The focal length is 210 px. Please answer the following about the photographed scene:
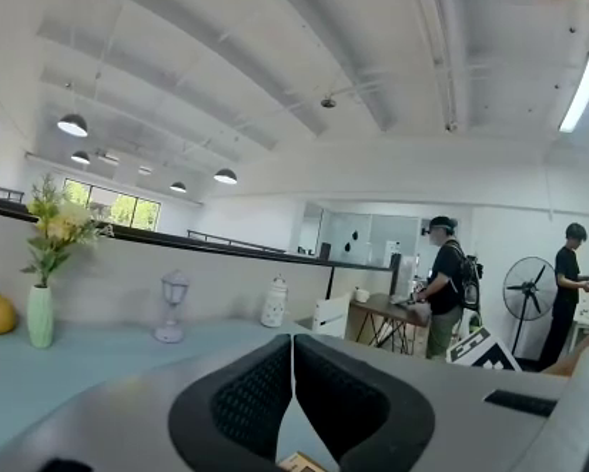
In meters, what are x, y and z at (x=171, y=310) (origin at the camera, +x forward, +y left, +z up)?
(0.509, 0.323, -0.199)

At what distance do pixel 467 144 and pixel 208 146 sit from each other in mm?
5477

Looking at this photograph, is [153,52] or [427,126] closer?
[153,52]

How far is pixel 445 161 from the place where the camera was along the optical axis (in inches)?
120.29

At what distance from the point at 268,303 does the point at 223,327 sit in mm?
185

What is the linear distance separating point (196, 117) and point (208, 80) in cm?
115.0

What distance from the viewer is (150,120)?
384.3 cm

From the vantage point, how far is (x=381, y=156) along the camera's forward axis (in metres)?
3.77

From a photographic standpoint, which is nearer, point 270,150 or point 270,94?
point 270,94

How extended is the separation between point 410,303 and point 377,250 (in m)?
2.91

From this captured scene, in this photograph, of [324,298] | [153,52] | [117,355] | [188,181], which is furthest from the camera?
[188,181]

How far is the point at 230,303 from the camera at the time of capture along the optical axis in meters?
0.78

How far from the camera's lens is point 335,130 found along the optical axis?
4.18m

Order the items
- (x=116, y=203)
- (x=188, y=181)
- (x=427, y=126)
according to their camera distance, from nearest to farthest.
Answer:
(x=427, y=126) → (x=116, y=203) → (x=188, y=181)

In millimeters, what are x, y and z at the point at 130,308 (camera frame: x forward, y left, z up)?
(503, 459, -209)

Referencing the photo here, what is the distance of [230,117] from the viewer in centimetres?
411.6

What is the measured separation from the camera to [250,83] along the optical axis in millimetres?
3111

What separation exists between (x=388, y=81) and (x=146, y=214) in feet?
18.97

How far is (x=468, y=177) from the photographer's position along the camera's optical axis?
2.80m

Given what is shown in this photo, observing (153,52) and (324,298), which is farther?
(153,52)

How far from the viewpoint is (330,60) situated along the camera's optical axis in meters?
2.38

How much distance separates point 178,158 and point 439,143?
601.8cm

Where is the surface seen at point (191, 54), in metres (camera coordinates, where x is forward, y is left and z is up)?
(2.467, 1.546, 2.750)
